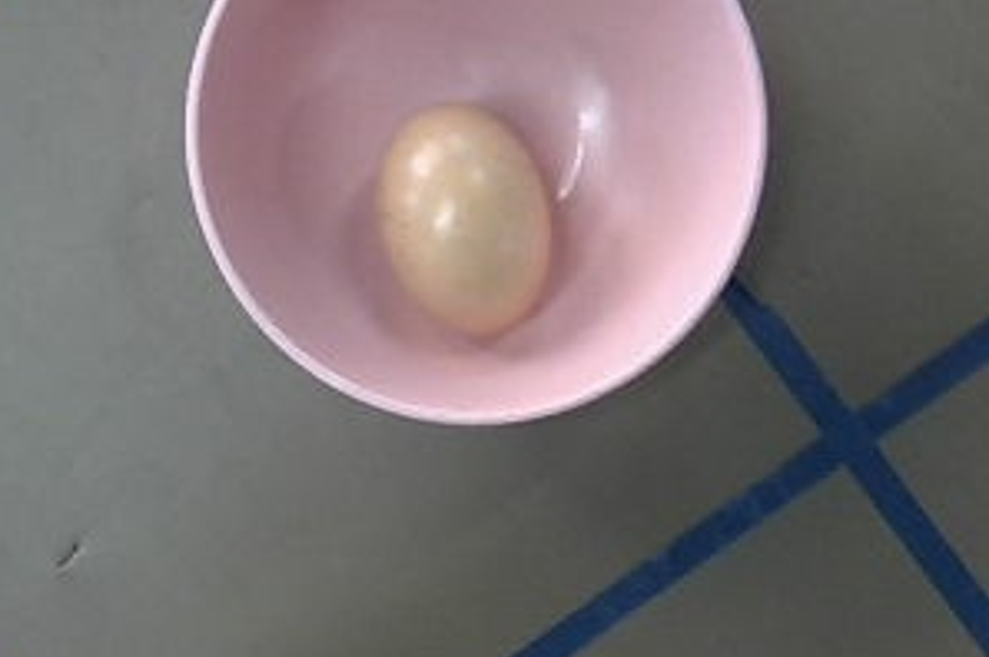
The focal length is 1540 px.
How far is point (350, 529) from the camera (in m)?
0.43
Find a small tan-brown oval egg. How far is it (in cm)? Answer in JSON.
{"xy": [462, 194], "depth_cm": 37.7}
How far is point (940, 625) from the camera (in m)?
0.42
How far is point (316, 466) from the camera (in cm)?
42.8
